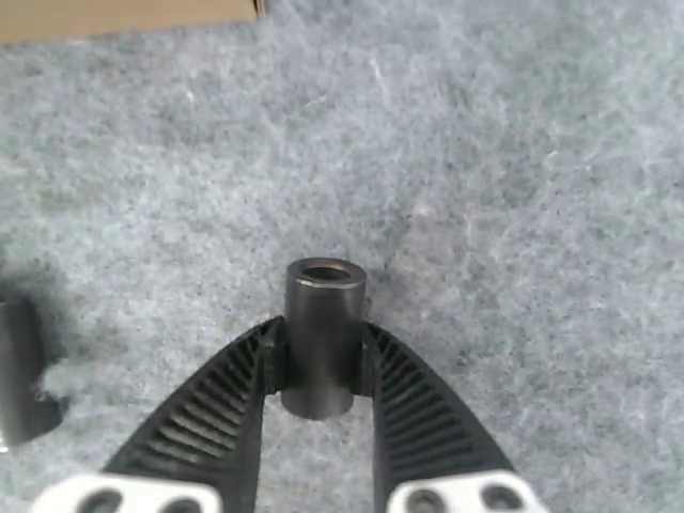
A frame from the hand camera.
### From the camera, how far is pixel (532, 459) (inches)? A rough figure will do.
~5 inches

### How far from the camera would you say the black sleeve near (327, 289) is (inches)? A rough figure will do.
~4 inches

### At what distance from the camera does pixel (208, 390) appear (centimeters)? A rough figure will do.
~10 centimeters

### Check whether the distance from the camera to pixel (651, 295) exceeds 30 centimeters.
No

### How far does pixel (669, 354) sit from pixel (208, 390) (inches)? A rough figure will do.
~5 inches

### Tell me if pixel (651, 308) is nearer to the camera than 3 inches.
No

